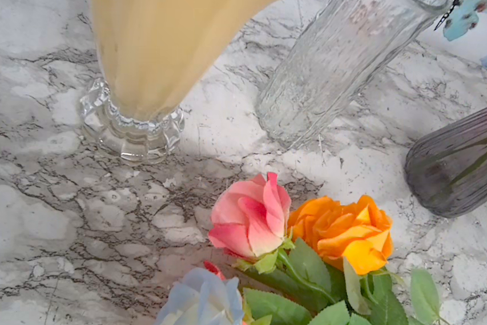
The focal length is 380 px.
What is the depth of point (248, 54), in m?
0.448
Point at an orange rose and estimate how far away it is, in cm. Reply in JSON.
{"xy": [345, 232], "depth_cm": 28.6}
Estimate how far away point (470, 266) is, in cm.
46.4
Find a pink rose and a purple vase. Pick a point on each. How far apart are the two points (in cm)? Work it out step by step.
Pink rose: pixel (250, 213), depth ≈ 26.1 cm
Purple vase: pixel (467, 161), depth ≈ 41.3 cm
Difference in the image plane ≈ 23.5 cm
Depth difference = 41.3 - 26.1 = 15.2 cm
Total distance = sqrt(difference in the image plane^2 + depth difference^2) = sqrt(23.5^2 + 15.2^2) = 28.0 cm
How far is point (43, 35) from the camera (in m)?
0.341
